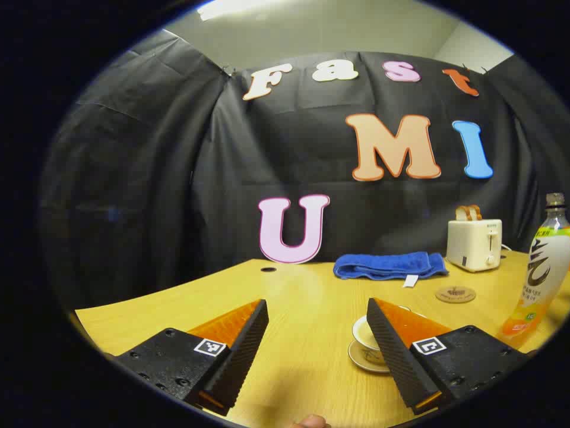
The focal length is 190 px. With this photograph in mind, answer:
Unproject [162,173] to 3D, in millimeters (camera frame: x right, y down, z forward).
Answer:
(-475, -170, 606)

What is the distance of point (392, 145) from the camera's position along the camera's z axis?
545 millimetres

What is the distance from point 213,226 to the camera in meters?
0.73

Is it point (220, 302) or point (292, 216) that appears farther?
point (292, 216)

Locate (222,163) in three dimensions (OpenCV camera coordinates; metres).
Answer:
(-0.277, -0.242, 0.768)

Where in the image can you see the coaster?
[456,294]

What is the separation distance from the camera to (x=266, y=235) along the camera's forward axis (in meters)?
0.71

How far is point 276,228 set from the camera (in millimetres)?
695

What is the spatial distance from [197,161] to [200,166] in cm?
3.8

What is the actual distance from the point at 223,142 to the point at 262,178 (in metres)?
0.28

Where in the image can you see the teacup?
(366,335)

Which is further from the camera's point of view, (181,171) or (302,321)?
(181,171)

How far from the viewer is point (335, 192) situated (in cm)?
63.6

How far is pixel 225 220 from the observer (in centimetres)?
74.6

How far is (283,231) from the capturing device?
69.5 cm

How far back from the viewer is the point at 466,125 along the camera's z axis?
0.41 metres

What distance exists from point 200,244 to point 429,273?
80.7 centimetres

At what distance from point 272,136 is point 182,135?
0.41 meters

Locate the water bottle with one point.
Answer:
(538, 270)

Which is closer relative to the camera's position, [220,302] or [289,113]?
[220,302]
